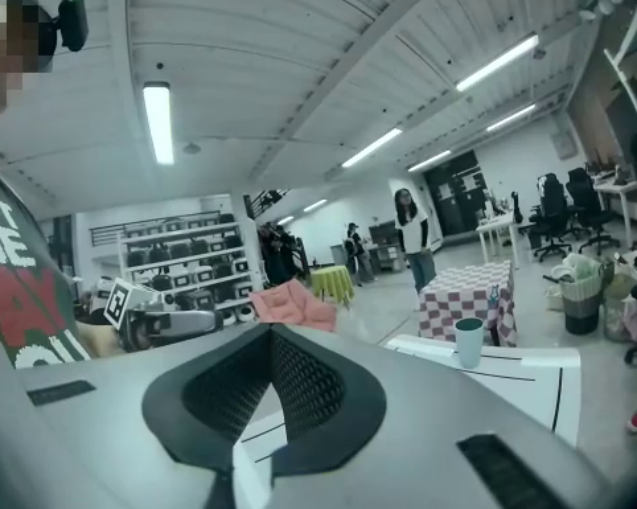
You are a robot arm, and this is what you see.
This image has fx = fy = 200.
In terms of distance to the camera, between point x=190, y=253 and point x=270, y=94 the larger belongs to point x=190, y=253.
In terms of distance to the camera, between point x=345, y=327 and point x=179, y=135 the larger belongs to point x=345, y=327.
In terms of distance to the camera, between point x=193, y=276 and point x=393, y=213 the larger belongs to point x=393, y=213.
